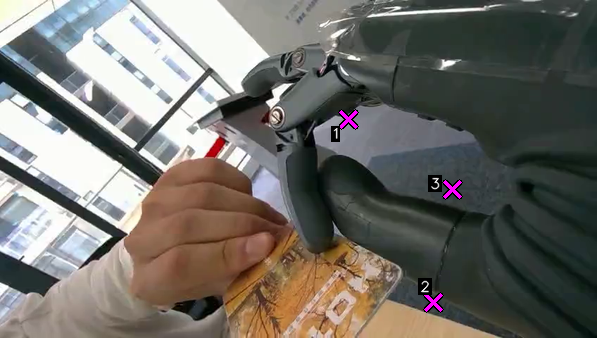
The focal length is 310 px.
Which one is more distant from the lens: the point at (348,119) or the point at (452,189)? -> The point at (348,119).
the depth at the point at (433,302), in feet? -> 3.9 ft.
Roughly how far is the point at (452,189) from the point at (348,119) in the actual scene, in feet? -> 5.2 ft.
